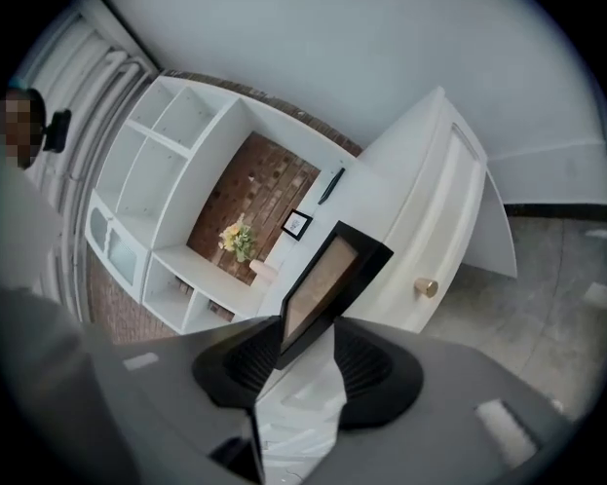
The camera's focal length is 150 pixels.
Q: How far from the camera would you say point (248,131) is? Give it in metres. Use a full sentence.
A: Along the camera's viewing axis, point (248,131) is 0.602 metres out.
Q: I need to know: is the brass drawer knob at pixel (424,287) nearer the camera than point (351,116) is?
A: yes
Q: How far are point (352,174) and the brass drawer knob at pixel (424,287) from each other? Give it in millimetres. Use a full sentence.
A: The direct distance between point (352,174) and the brass drawer knob at pixel (424,287) works out to 358 millimetres.
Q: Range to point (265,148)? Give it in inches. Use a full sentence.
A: The distance between the lens and point (265,148) is 27.9 inches.
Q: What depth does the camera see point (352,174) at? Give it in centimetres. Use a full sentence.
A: The depth of point (352,174) is 38.9 centimetres.
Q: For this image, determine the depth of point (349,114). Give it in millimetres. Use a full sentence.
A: The distance from the camera to point (349,114) is 571 millimetres.
